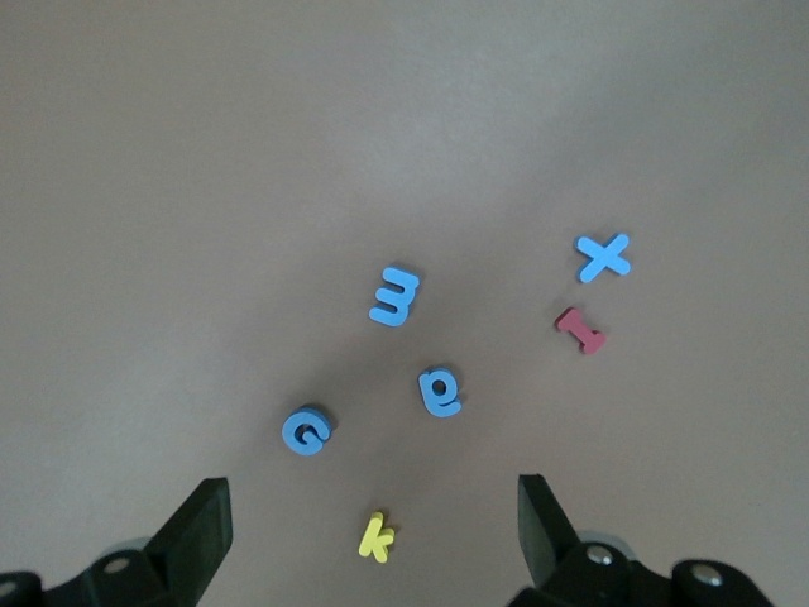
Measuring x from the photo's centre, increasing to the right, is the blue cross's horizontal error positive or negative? positive
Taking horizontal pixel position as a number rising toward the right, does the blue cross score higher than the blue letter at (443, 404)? yes
